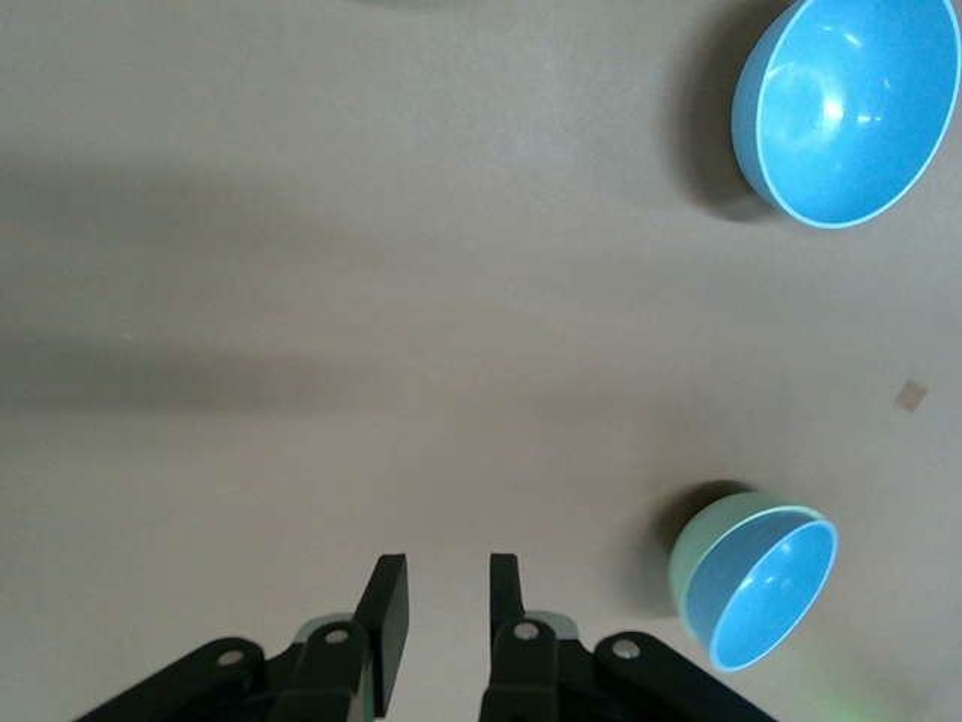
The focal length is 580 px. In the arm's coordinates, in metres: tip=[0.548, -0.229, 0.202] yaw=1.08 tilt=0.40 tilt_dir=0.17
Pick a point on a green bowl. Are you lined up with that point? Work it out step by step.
Green bowl: pixel (701, 545)
Going straight down, the gripper lands at: (378, 341)
Error right in the image ≈ 0.213 m
Error up in the image ≈ -0.166 m
Image right, in the arm's axes = (cos(yaw), sin(yaw)) = (cos(1.08), sin(1.08)) = (0.471, 0.882)
Image up, in the arm's axes = (-sin(yaw), cos(yaw)) = (-0.882, 0.471)
Move = error right × image right + error up × image up = 0.213 × (0.471, 0.882) + (-0.166) × (-0.882, 0.471) = (0.247, 0.110) m
Target = tip + move = (0.548, -0.229) + (0.247, 0.110) = (0.795, -0.119) m
Length of the move = √(0.247² + 0.110²) = 0.270 m
Lined up (within 0.02 m)? 0.270 ≥ 0.02, so no
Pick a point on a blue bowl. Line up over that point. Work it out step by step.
Blue bowl: pixel (773, 590)
Going straight down, the gripper lands at: (378, 341)
Error right in the image ≈ 0.293 m
Error up in the image ≈ -0.235 m
Image right, in the arm's axes = (cos(yaw), sin(yaw)) = (cos(1.08), sin(1.08)) = (0.471, 0.882)
Image up, in the arm's axes = (-sin(yaw), cos(yaw)) = (-0.882, 0.471)
Move = error right × image right + error up × image up = 0.293 × (0.471, 0.882) + (-0.235) × (-0.882, 0.471) = (0.345, 0.148) m
Target = tip + move = (0.548, -0.229) + (0.345, 0.148) = (0.893, -0.081) m
Length of the move = √(0.345² + 0.148²) = 0.375 m
Lined up already (within 0.02 m)? 0.375 ≥ 0.02, so no
